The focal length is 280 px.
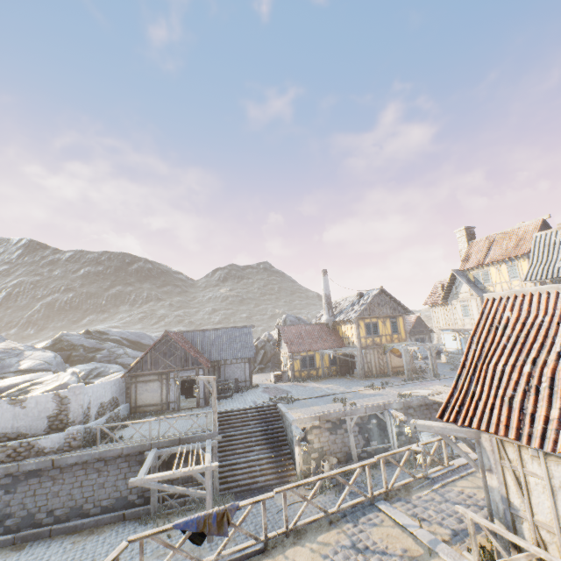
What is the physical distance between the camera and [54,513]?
44.5ft

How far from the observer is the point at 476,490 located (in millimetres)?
8844

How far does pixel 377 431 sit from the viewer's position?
18.2 meters

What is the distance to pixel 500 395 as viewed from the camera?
6336 millimetres

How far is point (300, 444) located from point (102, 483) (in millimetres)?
10560

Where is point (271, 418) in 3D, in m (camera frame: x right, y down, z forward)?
(-0.65, 9.80, 19.91)

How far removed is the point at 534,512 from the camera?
5.40m

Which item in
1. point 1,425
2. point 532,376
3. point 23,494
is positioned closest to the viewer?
point 532,376

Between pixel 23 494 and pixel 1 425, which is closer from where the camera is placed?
pixel 23 494

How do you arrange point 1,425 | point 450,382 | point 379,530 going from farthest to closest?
point 450,382 > point 1,425 > point 379,530

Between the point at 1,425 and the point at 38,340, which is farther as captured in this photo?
the point at 38,340

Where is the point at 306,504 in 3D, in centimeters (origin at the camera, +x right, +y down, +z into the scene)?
(72, 626, 784)

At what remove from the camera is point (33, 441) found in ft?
47.0

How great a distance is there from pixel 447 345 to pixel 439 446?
19841 mm

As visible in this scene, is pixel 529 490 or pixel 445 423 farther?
pixel 445 423

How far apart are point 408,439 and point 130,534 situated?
16.4m

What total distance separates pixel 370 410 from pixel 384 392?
163 inches

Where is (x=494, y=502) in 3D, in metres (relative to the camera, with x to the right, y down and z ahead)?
(4.60, 4.77, 6.02)

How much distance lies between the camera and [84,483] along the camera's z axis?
1420cm

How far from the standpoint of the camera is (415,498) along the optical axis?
8695 millimetres

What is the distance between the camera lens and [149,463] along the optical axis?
13086mm

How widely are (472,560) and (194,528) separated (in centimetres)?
626

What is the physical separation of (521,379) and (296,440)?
13.3m
